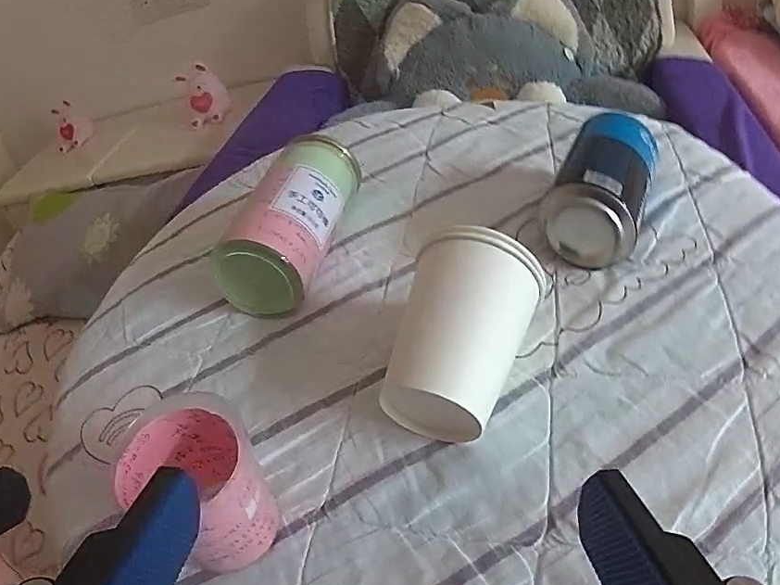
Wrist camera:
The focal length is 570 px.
Question: Between the blue can seen at column 594, row 204 and the pink cup seen at column 193, row 435, what's the distance? Report lengths in inches. Return JSON.
Answer: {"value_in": 9.9}

Question: 1 inch: is the white paper cup seen at column 476, row 288 wider than that? Return JSON.
Answer: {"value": true}

Question: Which one is closer to the lens, the pink cup seen at column 193, row 435 or the blue can seen at column 594, row 204, in this image? Return JSON.
Answer: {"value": "pink cup"}

Question: Please estimate the real-world length of the white paper cup seen at column 476, row 288, taking its longest visible dimension. Report lengths in inches. Return JSON.
Answer: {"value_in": 4.3}

Question: How much distance separates the camera from the white paper cup seen at column 476, row 288? Report lengths in inches. Return JSON.
Answer: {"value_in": 10.8}

